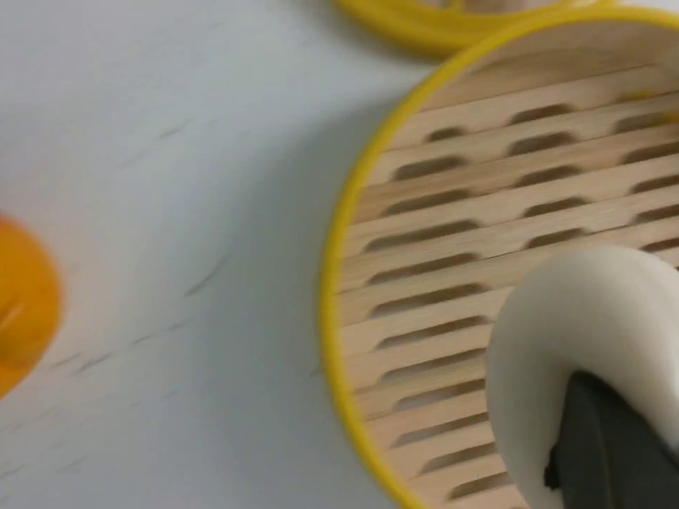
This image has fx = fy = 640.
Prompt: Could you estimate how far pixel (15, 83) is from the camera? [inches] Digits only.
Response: 12.0

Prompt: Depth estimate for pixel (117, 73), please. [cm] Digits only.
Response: 30.8

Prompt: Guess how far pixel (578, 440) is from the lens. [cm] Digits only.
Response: 10.3

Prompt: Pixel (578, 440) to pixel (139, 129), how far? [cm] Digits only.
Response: 25.8

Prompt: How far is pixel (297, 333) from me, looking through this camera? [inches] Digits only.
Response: 11.9

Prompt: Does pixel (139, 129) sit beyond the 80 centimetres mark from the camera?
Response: No

